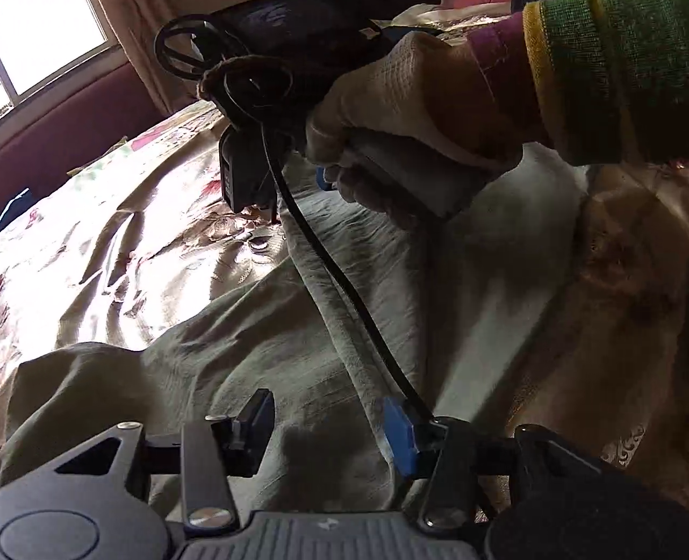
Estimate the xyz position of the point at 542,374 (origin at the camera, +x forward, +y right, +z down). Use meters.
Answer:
(0.160, 0.089, 0.041)

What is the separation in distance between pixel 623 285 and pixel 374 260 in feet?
0.474

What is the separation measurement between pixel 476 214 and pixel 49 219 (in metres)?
0.786

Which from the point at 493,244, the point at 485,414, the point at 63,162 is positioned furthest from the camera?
the point at 63,162

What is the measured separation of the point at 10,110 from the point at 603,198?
2.350 meters

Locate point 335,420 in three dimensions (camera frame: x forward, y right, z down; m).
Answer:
(0.166, -0.004, 0.060)

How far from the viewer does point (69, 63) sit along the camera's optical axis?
5.111ft

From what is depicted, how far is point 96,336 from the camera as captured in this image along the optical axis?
28.1 centimetres

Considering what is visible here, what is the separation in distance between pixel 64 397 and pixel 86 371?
23 millimetres

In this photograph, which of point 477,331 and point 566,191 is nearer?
point 477,331

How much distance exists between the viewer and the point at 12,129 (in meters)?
1.381

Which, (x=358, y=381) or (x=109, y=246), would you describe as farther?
(x=109, y=246)

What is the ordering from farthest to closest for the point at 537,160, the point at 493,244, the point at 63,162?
the point at 63,162
the point at 537,160
the point at 493,244

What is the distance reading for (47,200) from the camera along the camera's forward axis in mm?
821

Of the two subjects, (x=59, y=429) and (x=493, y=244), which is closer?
(x=59, y=429)

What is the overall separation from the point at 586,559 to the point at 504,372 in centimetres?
12.5

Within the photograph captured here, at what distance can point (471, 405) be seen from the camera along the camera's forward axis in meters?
0.157

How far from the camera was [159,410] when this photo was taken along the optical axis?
19.6 centimetres

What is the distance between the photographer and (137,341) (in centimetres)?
26.2

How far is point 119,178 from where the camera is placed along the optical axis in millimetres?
649

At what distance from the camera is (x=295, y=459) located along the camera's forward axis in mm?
155

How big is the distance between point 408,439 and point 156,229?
39.0 cm

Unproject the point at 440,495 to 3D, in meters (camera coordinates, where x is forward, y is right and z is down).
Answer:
(0.065, 0.018, 0.040)
